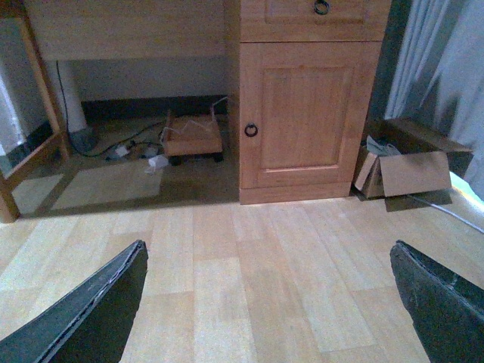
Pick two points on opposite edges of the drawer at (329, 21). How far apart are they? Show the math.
True span ≈ 40.4 cm
Edge pixels: (240, 21), (386, 21)
Span in the image = 386 - 240 = 146 px
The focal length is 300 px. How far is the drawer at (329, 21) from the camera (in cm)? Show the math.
Depth = focal length * true span / span in the image = 300 * 40.4 / 146 = 83.0 cm
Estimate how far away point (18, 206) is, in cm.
108.2
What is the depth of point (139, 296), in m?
0.094
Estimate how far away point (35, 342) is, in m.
0.060
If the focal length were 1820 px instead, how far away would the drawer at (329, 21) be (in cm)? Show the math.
Depth = focal length * true span / span in the image = 1820 * 40.4 / 146 = 503.6 cm
